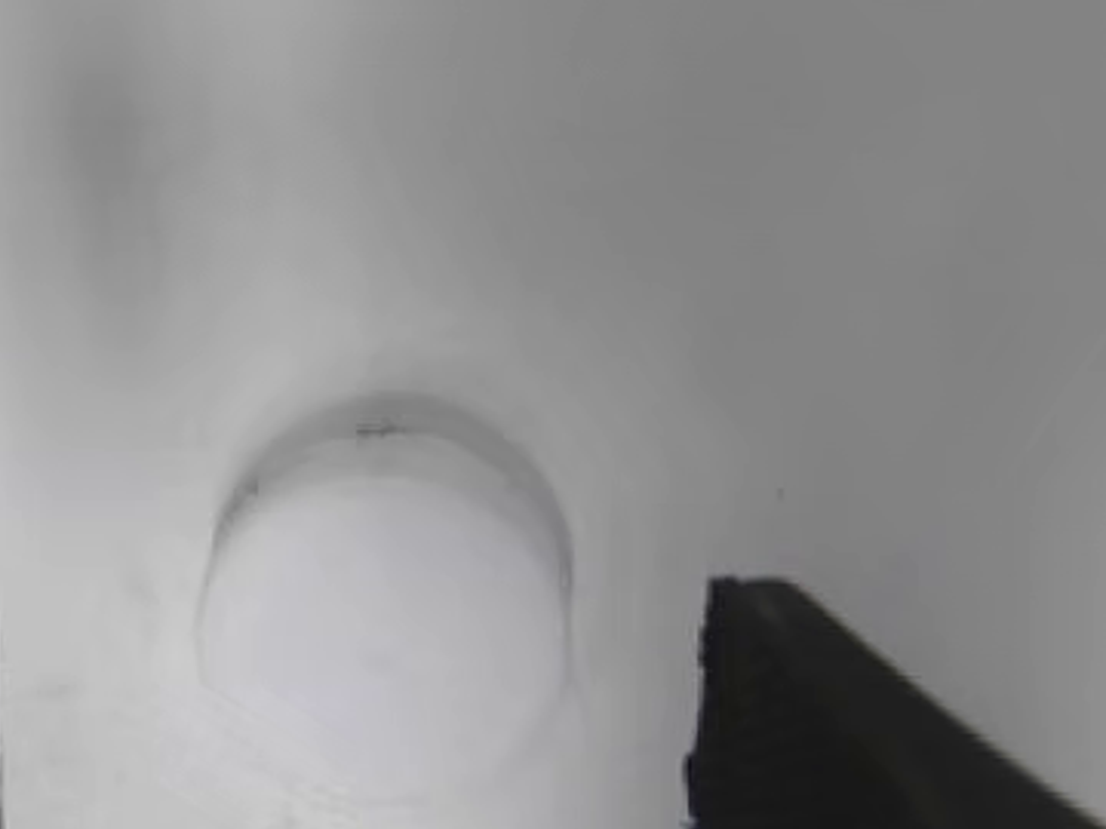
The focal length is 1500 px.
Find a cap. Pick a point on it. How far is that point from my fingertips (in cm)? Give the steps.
Where the fingertips would meet: at (349, 698), depth ≈ 12.1 cm
Cap: at (385, 594), depth ≈ 15.6 cm
Forward = object depth − fingertip depth = 15.6 − 12.1 = 3.5 cm
Right of the fingertips ≈ 0.3 cm
Down from the fingertips ≈ -0.3 cm
Straight-line distance = √(forward² + right² + down²) = √(3.5² + 0.3² + (-0.3)²) = 3.5 cm
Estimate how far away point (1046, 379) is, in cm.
14.5
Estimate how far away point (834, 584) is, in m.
0.154
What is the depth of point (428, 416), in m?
0.153
